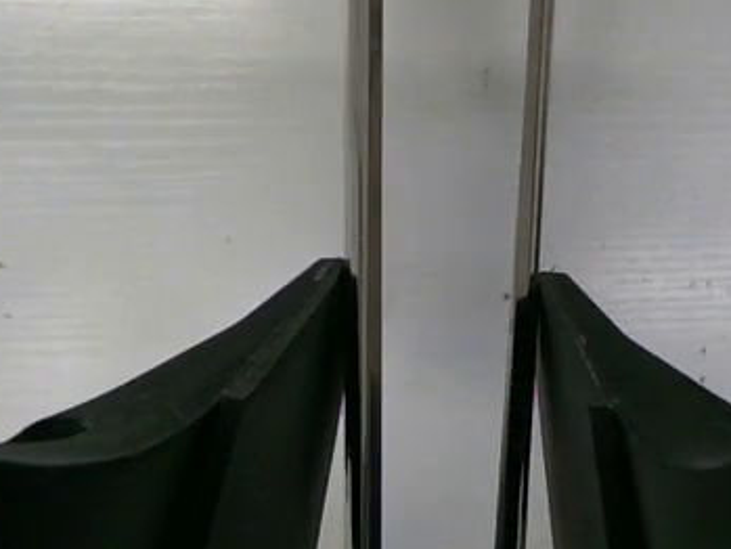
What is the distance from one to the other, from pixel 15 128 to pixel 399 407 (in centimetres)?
12.8

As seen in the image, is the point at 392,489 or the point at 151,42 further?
the point at 392,489

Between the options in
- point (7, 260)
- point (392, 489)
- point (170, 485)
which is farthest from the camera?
point (392, 489)

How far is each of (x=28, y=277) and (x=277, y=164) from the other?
72 mm

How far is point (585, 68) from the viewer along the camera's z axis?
21.4 centimetres

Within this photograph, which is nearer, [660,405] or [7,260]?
[660,405]

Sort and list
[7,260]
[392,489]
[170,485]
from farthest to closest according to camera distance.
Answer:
[392,489] > [7,260] > [170,485]

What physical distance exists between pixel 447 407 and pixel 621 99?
0.104 meters

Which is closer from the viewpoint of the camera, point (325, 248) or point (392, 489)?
point (325, 248)

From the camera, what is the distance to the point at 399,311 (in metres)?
0.238

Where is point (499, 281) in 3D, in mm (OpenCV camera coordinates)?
(39, 2, 236)

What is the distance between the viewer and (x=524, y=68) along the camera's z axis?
214mm

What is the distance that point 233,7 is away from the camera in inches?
8.14

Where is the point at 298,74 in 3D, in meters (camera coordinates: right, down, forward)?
(-0.017, -0.052, 0.213)

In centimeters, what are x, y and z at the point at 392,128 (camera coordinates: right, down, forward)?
(0.7, -3.9, 21.9)

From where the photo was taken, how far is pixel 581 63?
0.214 m

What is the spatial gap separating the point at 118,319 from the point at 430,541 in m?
0.117

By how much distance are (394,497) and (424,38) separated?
0.455ft

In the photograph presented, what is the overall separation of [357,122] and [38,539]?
0.567 feet

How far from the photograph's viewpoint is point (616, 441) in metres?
0.071

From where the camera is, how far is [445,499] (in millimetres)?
262

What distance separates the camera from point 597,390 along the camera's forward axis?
0.087 m

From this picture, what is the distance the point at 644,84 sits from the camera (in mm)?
216
